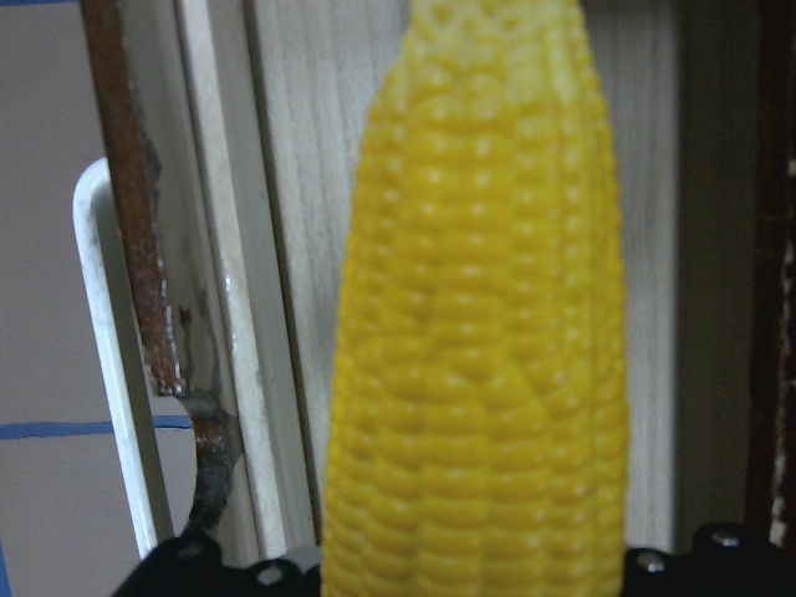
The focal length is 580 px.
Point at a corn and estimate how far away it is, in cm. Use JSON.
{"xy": [479, 444], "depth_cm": 7.7}
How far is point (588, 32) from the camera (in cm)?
14.9
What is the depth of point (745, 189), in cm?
13.7
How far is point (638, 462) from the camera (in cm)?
18.2
